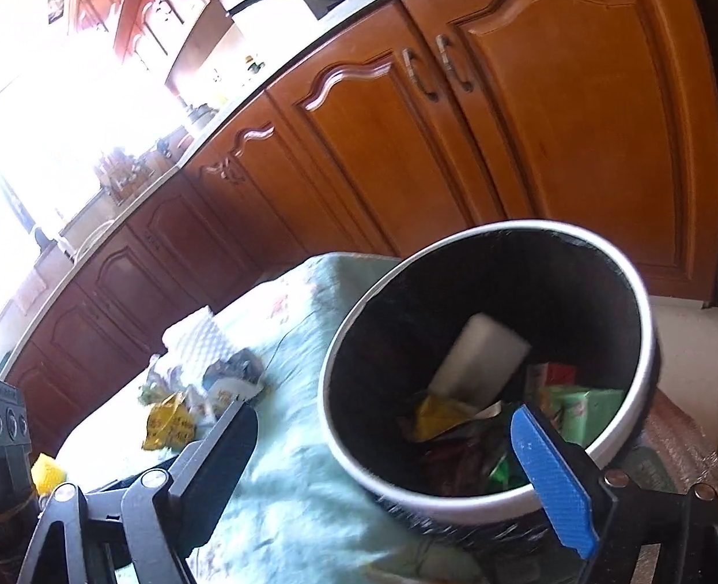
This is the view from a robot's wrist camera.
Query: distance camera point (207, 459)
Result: Around 8 cm.
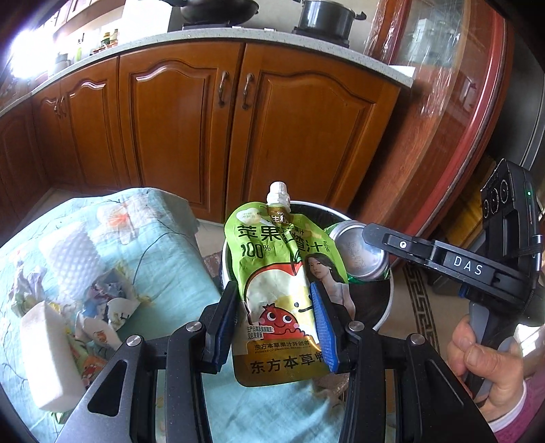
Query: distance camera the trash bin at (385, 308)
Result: Around 21 cm.
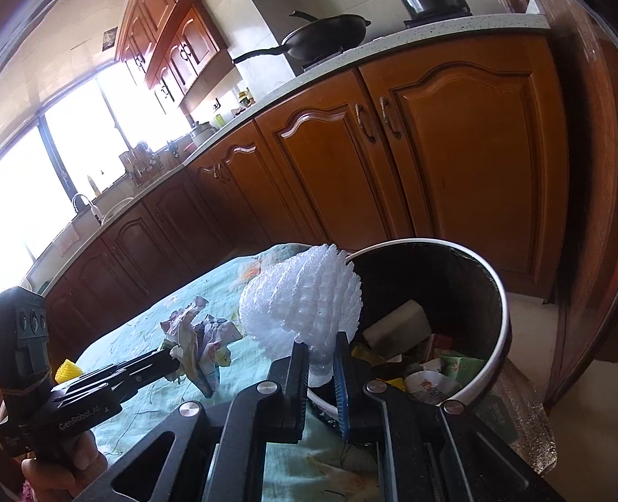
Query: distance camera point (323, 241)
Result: Around 107 cm.
